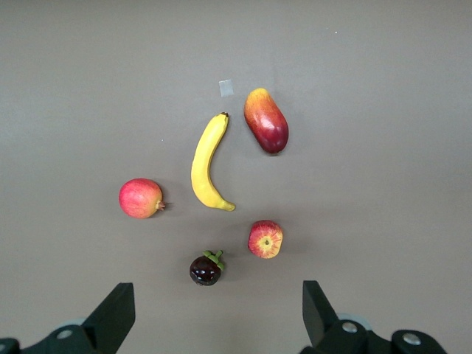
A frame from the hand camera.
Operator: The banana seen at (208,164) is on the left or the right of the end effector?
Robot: Left
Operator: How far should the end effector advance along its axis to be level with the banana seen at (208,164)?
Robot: 38.9 centimetres
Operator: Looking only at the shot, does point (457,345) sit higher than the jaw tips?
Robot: No
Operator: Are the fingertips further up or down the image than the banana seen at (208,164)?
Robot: Down
